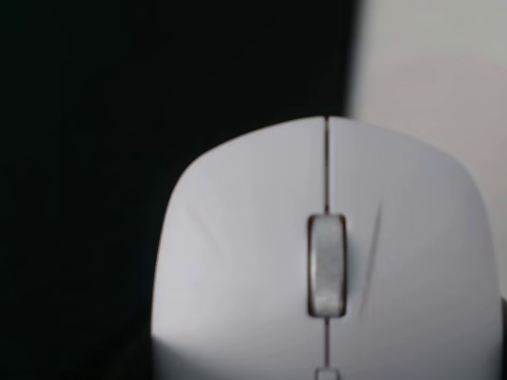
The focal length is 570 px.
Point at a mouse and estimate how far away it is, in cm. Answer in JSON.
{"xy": [326, 263], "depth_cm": 8.9}
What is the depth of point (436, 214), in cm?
9.4
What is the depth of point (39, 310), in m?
0.21
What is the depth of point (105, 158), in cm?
19.9
